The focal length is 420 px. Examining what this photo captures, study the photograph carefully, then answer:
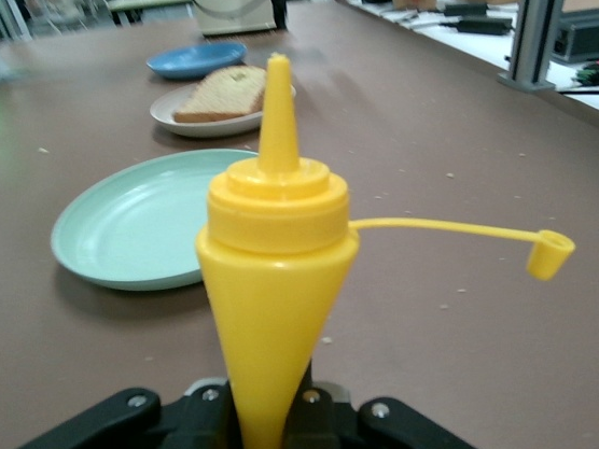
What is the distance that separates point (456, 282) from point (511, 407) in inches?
3.54

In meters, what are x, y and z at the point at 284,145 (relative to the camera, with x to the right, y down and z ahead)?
(-0.003, -0.019, 0.101)

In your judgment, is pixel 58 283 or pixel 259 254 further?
pixel 58 283

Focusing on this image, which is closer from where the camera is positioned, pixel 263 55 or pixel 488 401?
pixel 488 401

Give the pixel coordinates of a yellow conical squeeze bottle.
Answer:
[275,266]

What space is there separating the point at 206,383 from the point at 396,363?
13.8cm

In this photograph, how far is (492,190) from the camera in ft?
1.205

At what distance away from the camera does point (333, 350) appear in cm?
24.4

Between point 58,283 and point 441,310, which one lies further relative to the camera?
point 58,283

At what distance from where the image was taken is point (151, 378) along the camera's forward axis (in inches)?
9.50

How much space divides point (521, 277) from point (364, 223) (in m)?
0.117

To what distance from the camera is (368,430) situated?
10.6cm

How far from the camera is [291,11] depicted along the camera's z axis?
55.49 inches

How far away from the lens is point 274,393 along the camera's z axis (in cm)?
11.2

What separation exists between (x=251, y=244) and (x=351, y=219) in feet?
0.848

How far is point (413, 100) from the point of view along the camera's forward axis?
1.880ft

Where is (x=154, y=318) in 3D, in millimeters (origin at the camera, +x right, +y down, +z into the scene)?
(-96, 62, 280)

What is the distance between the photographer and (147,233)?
0.358m
